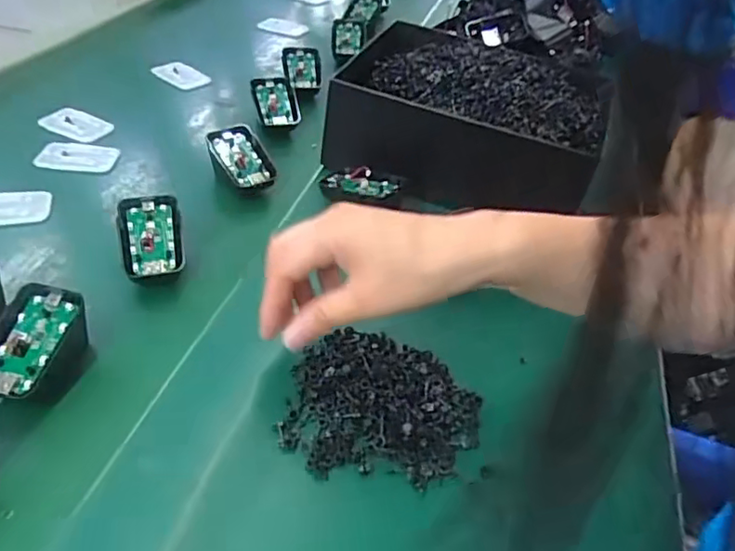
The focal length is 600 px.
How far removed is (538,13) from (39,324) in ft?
2.360

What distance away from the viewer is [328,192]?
1.597 feet

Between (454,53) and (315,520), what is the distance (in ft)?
1.494

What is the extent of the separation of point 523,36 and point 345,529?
0.643 meters

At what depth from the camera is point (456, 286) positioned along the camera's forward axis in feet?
1.027

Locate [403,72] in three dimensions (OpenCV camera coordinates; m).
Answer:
(0.033, -0.188, 0.555)

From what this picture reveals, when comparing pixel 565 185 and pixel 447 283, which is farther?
pixel 565 185

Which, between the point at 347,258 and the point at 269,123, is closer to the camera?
the point at 347,258

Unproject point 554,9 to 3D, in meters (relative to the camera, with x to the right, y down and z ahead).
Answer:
(0.252, -0.359, 0.822)

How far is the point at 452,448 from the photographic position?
1.141ft

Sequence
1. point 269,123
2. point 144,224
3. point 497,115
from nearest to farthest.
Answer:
1. point 144,224
2. point 497,115
3. point 269,123

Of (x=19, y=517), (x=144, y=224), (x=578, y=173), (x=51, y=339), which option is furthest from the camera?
(x=578, y=173)

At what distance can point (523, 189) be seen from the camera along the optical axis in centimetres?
48.7

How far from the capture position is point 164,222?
1.424 ft

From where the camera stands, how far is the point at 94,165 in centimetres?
52.5

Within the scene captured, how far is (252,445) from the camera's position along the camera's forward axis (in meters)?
0.333

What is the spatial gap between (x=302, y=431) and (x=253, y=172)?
10.25 inches

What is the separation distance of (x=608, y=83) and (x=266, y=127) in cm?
34.1

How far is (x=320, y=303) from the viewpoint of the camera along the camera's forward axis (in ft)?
1.092

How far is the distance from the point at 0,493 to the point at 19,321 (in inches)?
4.01

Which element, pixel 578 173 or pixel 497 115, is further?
pixel 497 115

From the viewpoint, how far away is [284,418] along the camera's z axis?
0.348 metres

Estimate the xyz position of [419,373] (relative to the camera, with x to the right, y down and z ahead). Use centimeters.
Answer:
(3.2, 6.2, 37.8)
